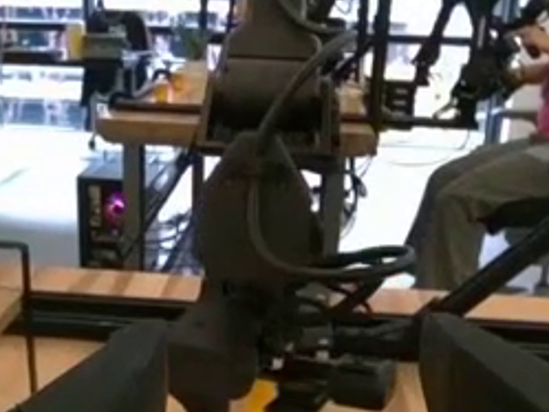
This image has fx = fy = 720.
Who is nearer to the camera, the spot at [314, 45] or the spot at [146, 91]?
The spot at [314, 45]
ok so the spot at [470, 219] and the spot at [331, 98], which one is further away from the camera in this shot
The spot at [470, 219]
What's the distance to the spot at [173, 84] from the camera position?
241.3 cm
How much is the distance from the spot at [411, 344] to the spot at [98, 371]?
66.7 cm
